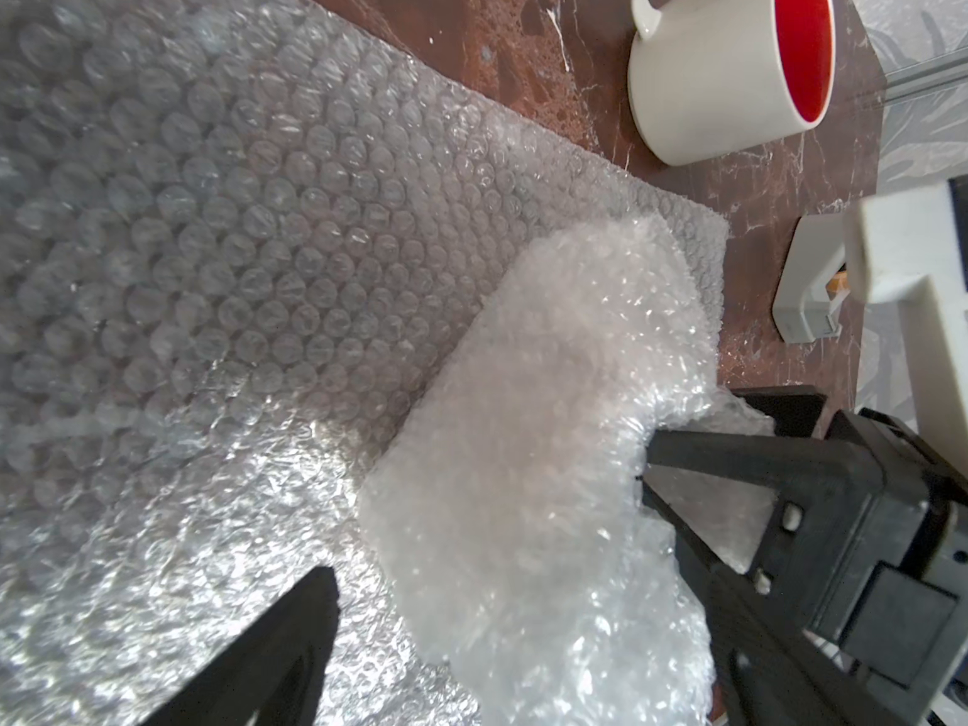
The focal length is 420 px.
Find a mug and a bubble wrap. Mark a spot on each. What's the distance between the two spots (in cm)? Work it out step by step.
Mug: at (733, 54), depth ≈ 19.7 cm
Bubble wrap: at (231, 214), depth ≈ 13.2 cm
Gap in the image plane ≈ 21.1 cm
Depth gap = 19.7 − 13.2 = 6.5 cm
Straight-line distance = √(gap in the image plane² + depth gap²) = √(21.1² + 6.5²) = 22.1 cm
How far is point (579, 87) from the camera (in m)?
0.224
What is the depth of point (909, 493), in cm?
10.4
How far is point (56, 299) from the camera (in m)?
0.110
